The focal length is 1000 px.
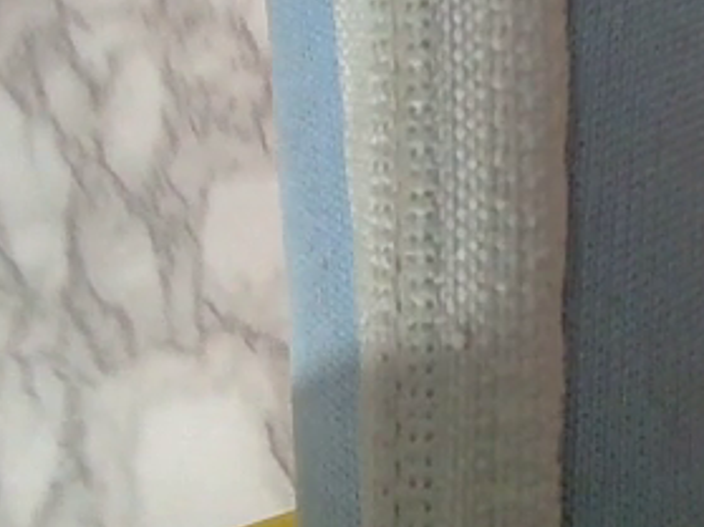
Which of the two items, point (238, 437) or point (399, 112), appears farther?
point (238, 437)

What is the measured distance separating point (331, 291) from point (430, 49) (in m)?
0.016

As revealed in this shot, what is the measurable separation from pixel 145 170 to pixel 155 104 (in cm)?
1.3

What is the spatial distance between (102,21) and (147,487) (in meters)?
0.086

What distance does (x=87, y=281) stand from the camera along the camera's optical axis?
0.608 ft

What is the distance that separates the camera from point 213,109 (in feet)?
0.629

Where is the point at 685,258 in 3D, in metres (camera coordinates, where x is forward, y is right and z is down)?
(0.057, 0.020, 0.000)

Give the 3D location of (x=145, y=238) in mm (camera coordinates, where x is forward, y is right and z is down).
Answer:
(187, -36, -5)

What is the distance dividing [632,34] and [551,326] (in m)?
0.018

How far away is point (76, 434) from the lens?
7.11 inches

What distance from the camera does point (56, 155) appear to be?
0.189 meters

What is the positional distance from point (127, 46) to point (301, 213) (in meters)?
0.141

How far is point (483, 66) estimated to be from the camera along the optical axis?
5.5cm

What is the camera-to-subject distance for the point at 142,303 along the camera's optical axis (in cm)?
18.5

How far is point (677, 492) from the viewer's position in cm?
5.7

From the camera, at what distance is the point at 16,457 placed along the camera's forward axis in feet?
0.590

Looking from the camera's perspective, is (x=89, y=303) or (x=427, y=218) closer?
(x=427, y=218)

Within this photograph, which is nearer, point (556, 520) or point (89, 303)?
point (556, 520)

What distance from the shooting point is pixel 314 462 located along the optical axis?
0.063m

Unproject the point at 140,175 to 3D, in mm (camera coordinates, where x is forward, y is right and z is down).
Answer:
(189, -38, -16)
